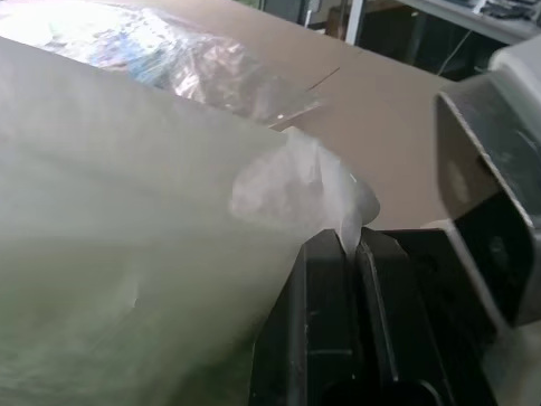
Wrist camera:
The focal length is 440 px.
Checking the surface at <321, 163> against the surface at <474, 134>, the farther from the camera turns out to be the surface at <321, 163>.
The surface at <81, 112> lies at roughly 8.5 cm from the camera.
In terms of distance to the camera, between the surface at <519, 149> and the surface at <190, 26> the larger belongs to the surface at <190, 26>.
The range from the camera to the surface at <78, 133> is 8.3 cm.
The Euclidean distance from the surface at <531, 43> to the surface at <81, 112> measures 8.0 cm.
The surface at <531, 43> appears at a camera distance of 7.1 cm.
